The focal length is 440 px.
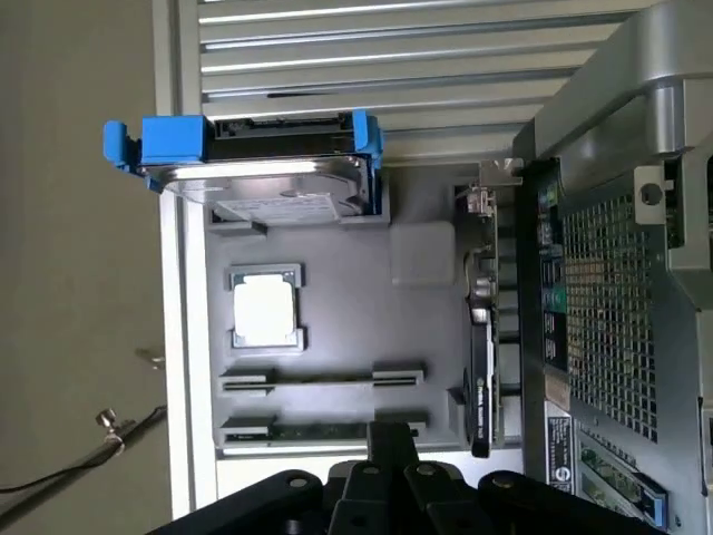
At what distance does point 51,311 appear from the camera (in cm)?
119.9

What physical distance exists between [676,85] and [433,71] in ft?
0.645

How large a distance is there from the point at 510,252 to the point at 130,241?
1131mm

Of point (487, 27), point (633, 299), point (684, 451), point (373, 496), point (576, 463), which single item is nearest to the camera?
point (373, 496)

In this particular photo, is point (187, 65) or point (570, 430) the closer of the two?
point (570, 430)

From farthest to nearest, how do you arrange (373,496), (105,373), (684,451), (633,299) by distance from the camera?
(105,373), (633,299), (684,451), (373,496)

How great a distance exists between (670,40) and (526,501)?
17.6 cm

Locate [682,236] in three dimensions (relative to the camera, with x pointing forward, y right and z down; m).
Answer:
(0.177, 0.134, -0.015)

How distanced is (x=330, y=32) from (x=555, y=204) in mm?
215

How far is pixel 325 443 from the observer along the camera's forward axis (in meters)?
0.319

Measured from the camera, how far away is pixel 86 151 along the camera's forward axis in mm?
1205

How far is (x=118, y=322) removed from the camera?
3.885 feet

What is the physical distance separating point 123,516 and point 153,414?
0.818 meters

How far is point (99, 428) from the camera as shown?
117.7 cm

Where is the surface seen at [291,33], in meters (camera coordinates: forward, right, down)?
(0.343, -0.051, -0.188)

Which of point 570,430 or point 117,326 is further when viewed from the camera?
point 117,326

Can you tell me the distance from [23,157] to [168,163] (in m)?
1.366

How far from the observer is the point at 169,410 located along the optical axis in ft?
1.109

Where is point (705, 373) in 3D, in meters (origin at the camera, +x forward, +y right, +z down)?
(0.160, 0.129, 0.037)

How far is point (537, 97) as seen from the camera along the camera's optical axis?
0.329 metres

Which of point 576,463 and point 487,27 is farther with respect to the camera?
point 487,27

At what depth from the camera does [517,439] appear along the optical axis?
1.059 ft

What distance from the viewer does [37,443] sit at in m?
1.196
